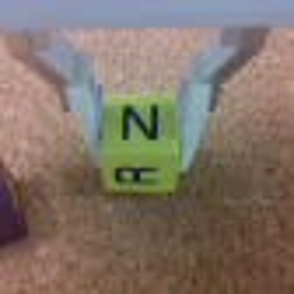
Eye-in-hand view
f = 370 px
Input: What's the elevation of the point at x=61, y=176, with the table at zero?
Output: 0.0 centimetres.
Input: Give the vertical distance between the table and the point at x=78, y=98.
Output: 6.1 centimetres.
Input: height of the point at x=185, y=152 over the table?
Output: 2.2 centimetres.
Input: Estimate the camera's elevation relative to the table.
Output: 17.2 centimetres.
